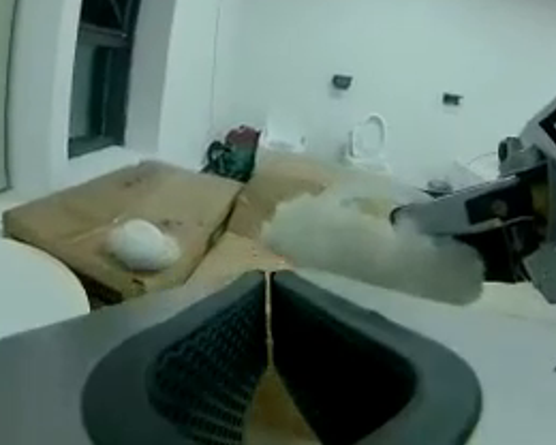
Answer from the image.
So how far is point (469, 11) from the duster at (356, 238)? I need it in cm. Best guess: 337.7 centimetres.
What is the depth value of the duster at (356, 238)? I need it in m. About 0.243 metres.
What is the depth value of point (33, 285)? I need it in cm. About 58.5 centimetres.
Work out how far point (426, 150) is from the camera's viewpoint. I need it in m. Maybe 3.000 metres.
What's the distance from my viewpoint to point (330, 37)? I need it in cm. Maybe 262.5 centimetres.
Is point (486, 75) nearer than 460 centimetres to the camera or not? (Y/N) Y
